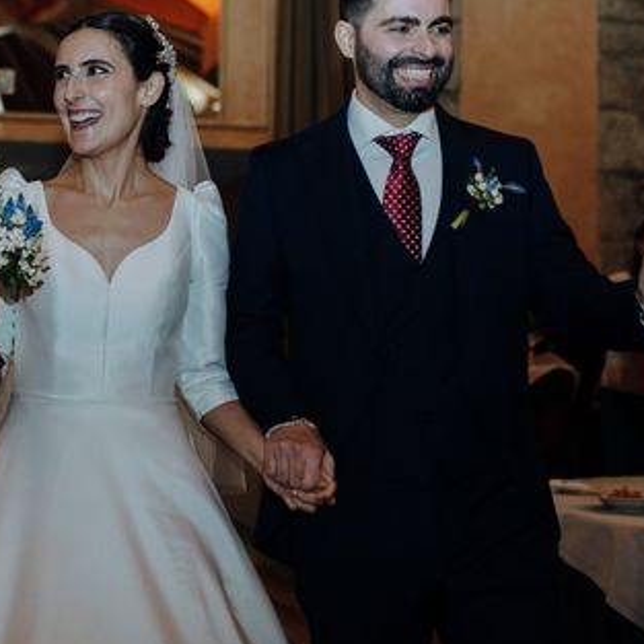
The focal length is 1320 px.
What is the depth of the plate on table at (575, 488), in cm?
396.7
